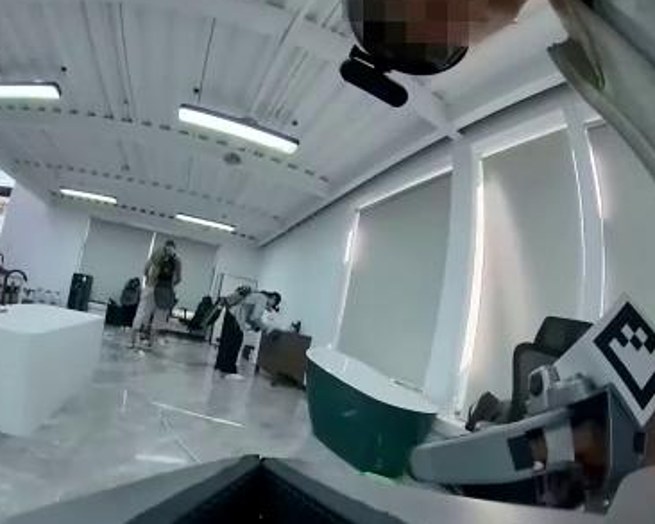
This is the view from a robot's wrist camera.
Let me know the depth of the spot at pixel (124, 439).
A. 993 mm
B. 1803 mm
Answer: A
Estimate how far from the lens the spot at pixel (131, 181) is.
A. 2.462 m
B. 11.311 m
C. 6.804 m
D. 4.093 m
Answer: D
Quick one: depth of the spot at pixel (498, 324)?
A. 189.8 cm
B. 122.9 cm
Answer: A
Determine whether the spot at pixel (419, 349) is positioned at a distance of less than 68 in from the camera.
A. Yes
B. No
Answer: B
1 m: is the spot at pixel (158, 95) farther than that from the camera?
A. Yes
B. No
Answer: A
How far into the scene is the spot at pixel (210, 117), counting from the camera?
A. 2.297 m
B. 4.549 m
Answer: A
